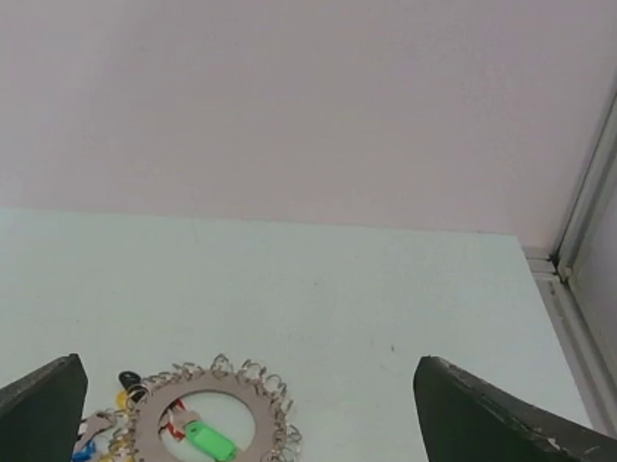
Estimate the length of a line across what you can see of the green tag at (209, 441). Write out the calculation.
Real size ~ 5.0 cm
Opposite edges: (186, 426), (233, 457)
Size in the image = sqrt((233 - 186)**2 + (457 - 426)**2) = 56 px
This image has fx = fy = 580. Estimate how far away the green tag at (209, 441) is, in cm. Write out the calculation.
Distance = focal length * real size / size in the image = 580 * 5.0 / 56 = 51.8 cm
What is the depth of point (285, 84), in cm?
65.6
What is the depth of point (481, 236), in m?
0.727
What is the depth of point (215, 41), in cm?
63.7
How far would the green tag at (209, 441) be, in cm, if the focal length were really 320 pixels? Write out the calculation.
Distance = focal length * real size / size in the image = 320 * 5.0 / 56 = 28.6 cm
